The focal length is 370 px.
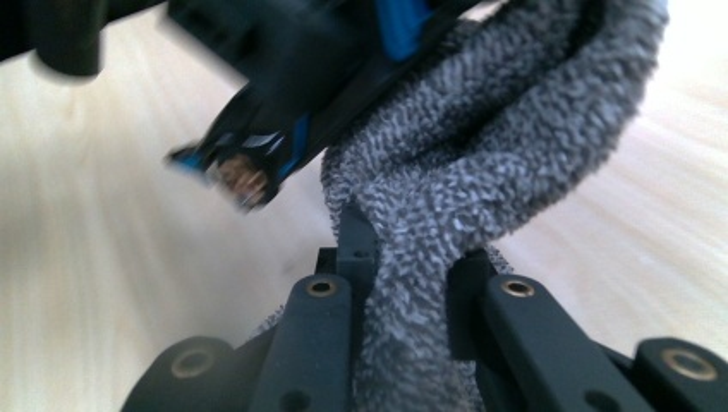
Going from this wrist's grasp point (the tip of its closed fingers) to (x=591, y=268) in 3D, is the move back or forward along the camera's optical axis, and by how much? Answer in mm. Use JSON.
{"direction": "forward", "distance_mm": 49}

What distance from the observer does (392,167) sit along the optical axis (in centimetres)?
8.8

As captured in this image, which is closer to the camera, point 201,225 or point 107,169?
point 201,225

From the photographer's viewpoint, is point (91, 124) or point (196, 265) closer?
point (196, 265)

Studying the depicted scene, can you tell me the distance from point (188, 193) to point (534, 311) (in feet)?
0.70

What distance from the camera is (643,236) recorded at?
168 millimetres

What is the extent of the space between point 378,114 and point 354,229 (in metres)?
0.03

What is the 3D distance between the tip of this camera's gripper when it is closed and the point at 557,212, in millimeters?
111

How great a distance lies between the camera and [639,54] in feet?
0.21

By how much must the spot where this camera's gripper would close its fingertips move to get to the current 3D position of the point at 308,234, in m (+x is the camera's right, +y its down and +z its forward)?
(-0.038, 0.008, 0.082)

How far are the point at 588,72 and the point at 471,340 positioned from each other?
0.06 meters

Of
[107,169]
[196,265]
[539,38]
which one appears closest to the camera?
[539,38]

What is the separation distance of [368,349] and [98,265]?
0.638ft

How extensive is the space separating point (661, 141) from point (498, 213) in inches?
7.52

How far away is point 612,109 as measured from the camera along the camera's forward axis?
66mm

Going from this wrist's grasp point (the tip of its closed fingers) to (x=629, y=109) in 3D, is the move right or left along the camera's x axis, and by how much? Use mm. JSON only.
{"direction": "right", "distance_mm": 39}

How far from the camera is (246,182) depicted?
113 millimetres

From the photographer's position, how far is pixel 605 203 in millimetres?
182

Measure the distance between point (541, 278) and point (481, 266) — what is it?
10.3cm

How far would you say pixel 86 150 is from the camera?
10.70 inches

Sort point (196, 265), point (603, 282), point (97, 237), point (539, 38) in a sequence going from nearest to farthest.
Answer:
point (539, 38)
point (603, 282)
point (196, 265)
point (97, 237)

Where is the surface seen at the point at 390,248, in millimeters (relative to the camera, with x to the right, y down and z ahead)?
(5, 9, 76)

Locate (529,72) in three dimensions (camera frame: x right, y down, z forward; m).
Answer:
(0.033, -0.026, 0.073)

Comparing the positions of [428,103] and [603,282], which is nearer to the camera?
[428,103]

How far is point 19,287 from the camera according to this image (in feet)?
0.65

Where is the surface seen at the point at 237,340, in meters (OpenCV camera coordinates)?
(-0.055, 0.059, 0.163)

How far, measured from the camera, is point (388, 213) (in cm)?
8.2
